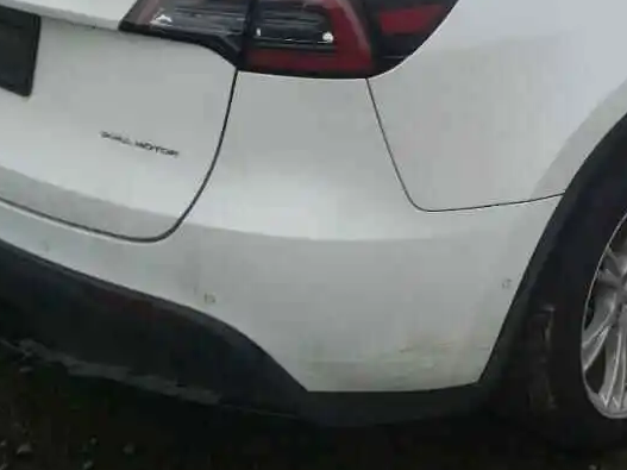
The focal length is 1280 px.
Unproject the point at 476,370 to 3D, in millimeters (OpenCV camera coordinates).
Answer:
(310, 257, 2446)

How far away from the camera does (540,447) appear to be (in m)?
2.92

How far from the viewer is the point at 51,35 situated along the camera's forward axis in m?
2.42

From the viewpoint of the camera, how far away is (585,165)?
247cm

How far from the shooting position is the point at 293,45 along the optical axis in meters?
2.17

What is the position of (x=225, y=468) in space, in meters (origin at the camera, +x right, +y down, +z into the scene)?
(-0.19, 0.51, 2.92)

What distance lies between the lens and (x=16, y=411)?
10.4ft

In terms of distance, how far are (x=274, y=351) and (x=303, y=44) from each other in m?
0.54

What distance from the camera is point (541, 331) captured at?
2556 millimetres

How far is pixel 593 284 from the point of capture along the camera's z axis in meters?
2.65

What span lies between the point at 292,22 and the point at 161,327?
598 millimetres

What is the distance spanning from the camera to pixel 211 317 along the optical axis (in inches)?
90.7

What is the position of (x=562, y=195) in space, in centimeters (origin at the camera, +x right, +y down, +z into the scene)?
(48, -7, 243)

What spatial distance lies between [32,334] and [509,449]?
1.07m

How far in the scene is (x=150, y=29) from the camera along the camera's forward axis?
2.25 meters
